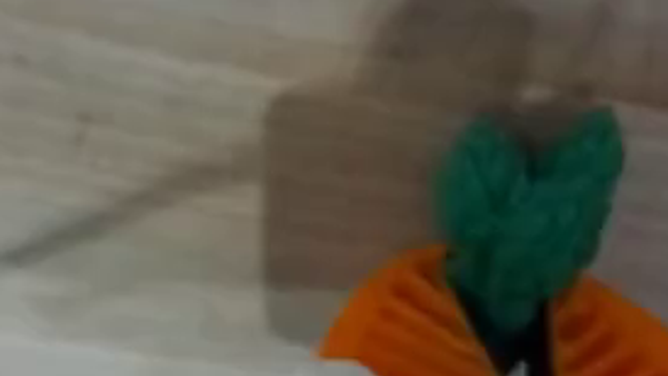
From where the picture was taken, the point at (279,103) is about 17.9 cm away.
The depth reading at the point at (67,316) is 20.4 cm.
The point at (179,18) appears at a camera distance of 16.9 cm.
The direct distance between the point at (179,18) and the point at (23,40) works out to 3.0 cm.
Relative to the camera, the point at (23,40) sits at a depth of 16.9 cm.
